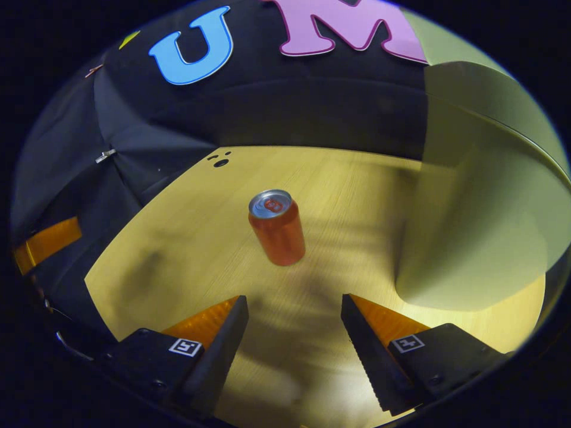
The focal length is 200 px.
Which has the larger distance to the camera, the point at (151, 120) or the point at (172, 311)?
The point at (151, 120).
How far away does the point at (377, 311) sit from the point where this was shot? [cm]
~10.2 cm.
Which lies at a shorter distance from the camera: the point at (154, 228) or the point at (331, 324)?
The point at (331, 324).
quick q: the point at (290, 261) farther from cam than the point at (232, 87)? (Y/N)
N.
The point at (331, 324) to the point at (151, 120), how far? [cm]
~93.7 cm.
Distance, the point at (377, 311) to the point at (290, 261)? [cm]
~17.1 cm.
